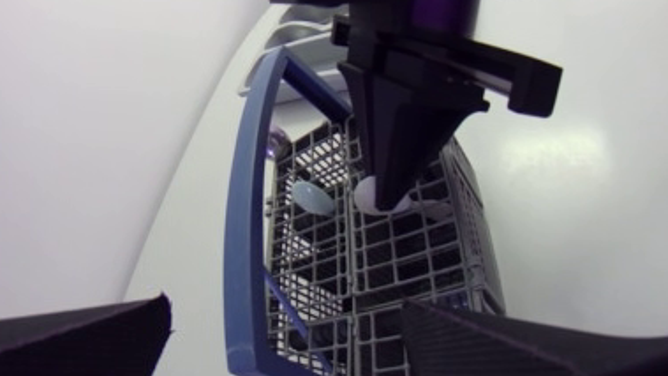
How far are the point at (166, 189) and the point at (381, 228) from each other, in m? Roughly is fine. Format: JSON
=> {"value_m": 0.62}
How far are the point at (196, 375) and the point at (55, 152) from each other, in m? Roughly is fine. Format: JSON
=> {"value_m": 0.45}
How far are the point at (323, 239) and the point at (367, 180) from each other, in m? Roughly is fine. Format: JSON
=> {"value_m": 0.07}
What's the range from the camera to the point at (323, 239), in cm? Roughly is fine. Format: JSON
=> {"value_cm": 27}
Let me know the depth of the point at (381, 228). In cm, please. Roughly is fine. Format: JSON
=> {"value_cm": 24}
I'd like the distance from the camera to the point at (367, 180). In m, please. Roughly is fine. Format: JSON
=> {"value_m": 0.22}
